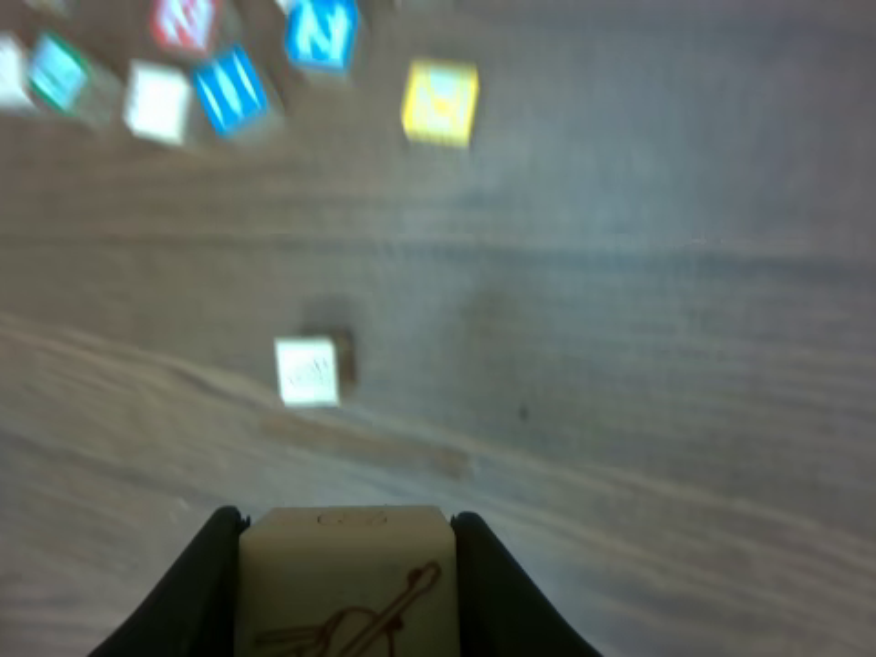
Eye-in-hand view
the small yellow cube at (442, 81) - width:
3.1 centimetres
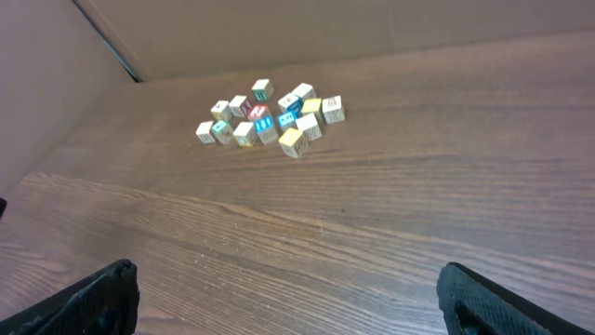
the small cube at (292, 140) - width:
4.2 centimetres
